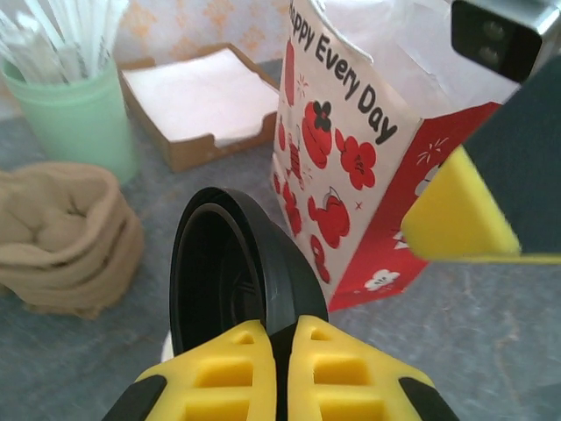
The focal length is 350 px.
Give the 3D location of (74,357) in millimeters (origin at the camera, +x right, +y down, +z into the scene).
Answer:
(-195, 141, 329)

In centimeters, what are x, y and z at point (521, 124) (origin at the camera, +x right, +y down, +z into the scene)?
(7.0, -2.5, 9.7)

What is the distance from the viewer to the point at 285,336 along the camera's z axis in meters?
0.081

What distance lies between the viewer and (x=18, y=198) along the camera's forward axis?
299 millimetres

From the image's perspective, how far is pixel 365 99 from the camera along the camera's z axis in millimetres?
222

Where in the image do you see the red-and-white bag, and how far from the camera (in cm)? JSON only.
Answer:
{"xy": [350, 175], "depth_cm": 25.6}

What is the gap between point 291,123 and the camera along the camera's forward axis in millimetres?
353

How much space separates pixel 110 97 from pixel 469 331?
487 mm

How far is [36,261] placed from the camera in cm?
24.7

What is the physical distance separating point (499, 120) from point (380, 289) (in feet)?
1.004

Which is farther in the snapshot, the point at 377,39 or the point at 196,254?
the point at 377,39

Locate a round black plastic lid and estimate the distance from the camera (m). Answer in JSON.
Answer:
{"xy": [219, 262], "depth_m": 0.158}

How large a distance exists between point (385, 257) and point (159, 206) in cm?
29.1

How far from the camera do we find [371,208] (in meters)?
0.247

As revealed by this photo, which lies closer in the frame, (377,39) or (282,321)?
(282,321)

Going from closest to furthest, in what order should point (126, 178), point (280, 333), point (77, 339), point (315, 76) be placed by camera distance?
point (280, 333) < point (315, 76) < point (77, 339) < point (126, 178)

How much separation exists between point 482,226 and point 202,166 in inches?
17.46

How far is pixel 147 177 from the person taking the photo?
1.567 feet

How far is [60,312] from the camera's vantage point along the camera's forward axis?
309 millimetres
